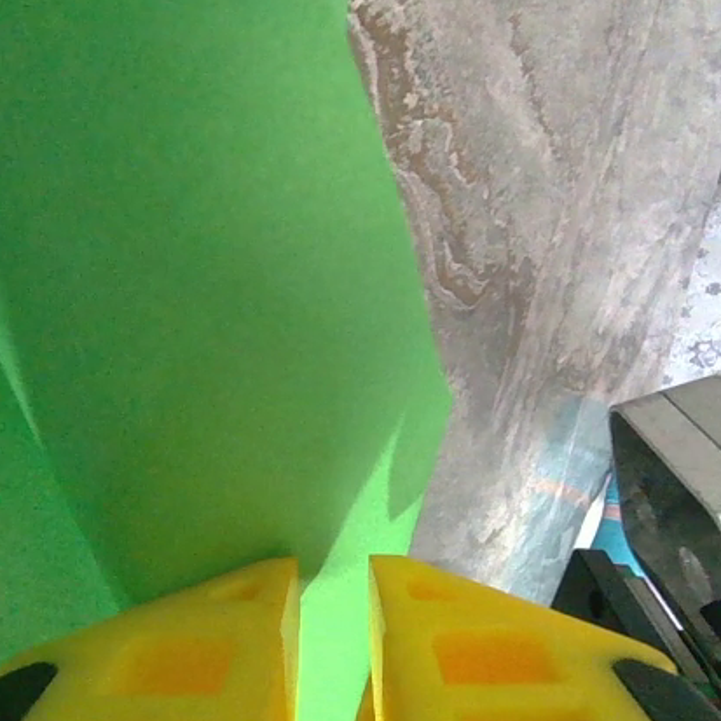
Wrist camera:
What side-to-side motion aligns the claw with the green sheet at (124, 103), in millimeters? left by 21
